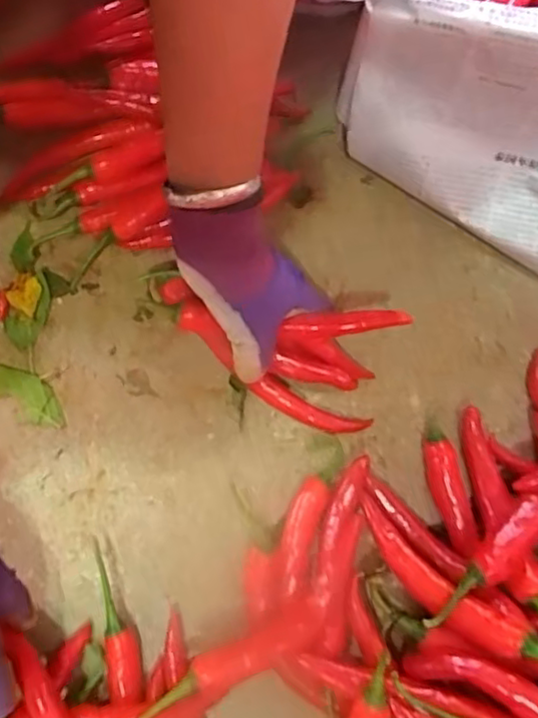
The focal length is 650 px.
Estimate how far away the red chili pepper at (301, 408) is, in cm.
46.1
